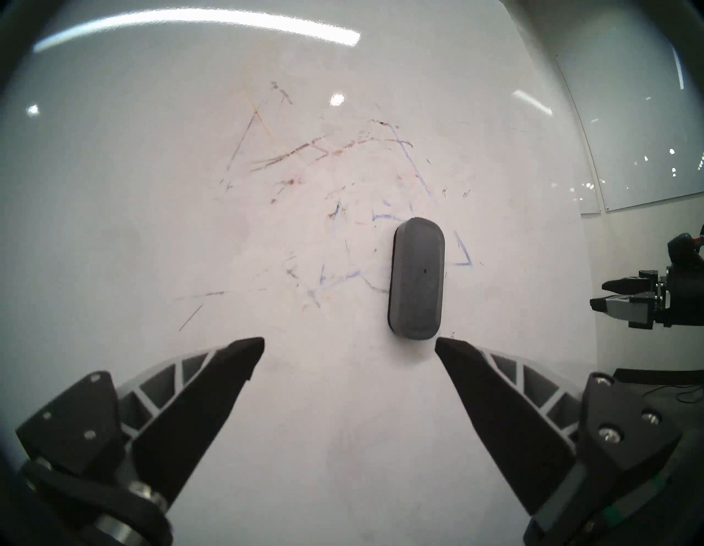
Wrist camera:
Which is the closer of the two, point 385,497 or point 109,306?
point 109,306

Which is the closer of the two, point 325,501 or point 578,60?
point 325,501

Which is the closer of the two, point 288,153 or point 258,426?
point 258,426

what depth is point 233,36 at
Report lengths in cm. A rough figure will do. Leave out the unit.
22

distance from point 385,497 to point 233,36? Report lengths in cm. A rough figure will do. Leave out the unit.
49

